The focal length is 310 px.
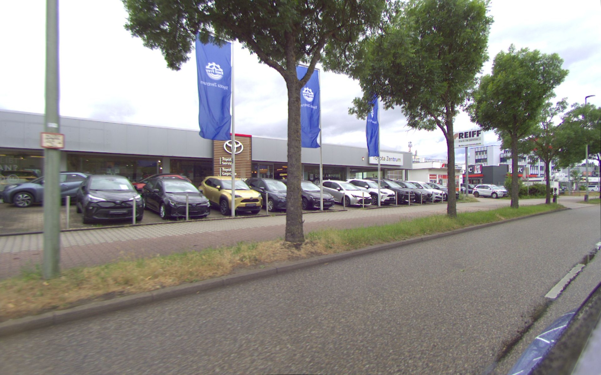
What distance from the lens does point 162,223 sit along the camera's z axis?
10344 millimetres

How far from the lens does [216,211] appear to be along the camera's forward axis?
46.8ft

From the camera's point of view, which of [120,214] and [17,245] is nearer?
[17,245]

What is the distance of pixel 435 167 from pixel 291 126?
44.0 meters

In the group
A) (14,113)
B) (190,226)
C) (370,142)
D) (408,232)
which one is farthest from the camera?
(370,142)

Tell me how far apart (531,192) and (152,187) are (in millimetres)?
41373

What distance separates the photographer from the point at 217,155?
61.4ft

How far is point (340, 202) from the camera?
19953 mm

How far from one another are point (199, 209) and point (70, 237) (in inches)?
176

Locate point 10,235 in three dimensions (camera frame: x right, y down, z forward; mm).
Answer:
(-7229, 1262, 7862)

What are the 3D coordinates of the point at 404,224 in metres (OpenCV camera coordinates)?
(3.28, 1.18, 9.46)

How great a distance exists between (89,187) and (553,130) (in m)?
28.9

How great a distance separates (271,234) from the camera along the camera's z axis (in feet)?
28.8

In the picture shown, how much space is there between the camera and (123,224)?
1015cm

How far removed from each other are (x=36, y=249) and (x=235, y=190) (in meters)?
7.66

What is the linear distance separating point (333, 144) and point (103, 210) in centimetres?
1704

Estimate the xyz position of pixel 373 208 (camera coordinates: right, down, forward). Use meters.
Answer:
(4.44, 1.34, 17.78)

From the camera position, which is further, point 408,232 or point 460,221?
point 460,221

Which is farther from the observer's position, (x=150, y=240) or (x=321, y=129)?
(x=321, y=129)

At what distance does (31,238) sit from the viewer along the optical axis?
764 cm

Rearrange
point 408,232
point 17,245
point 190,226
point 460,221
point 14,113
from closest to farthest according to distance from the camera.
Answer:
point 17,245
point 408,232
point 190,226
point 460,221
point 14,113

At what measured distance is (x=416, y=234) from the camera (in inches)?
342

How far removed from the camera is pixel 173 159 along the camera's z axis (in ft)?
68.4
